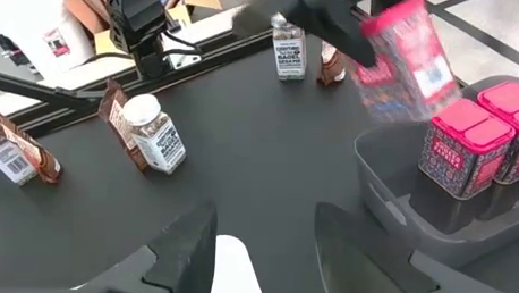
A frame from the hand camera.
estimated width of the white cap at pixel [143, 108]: 4.5 cm.
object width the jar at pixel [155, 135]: 5.3 cm.
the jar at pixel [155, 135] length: 11.1 cm.
